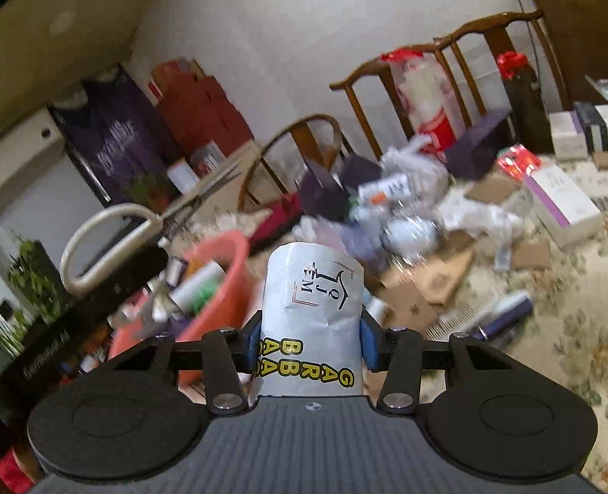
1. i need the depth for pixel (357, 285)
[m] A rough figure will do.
Estimated at 0.13 metres.
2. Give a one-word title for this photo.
Clutter
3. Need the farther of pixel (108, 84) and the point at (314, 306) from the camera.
It's pixel (108, 84).
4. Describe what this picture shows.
A black gripper holds a white roll of garbage bags in front of a cluttered table with a floral cover, with wooden chairs behind it.
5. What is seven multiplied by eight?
Seven multiplied by eight is fifty-six.
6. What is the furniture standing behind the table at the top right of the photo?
They are wooden chairs with curved backs.
